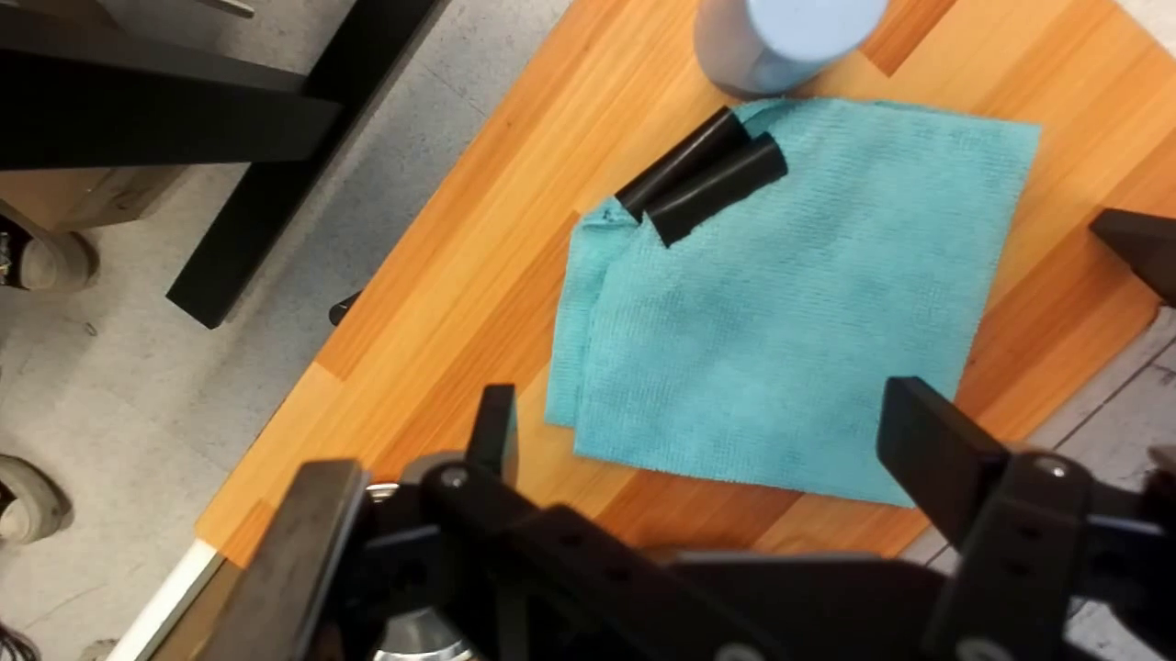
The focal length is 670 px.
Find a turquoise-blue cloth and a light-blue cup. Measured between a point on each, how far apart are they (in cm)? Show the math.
Turquoise-blue cloth: pixel (737, 333), depth ~ 27.4 cm
Light-blue cup: pixel (769, 42), depth ~ 20.3 cm
Gap across the image ~ 8.8 cm
Depth gap = 27.4 - 20.3 = 7.1 cm
Straight-line distance = sqrt(gap across the image**2 + depth gap**2) = sqrt(8.8**2 + 7.1**2) = 11.3 cm
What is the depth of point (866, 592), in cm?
8.9
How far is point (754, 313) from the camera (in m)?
0.272
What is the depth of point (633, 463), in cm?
28.3
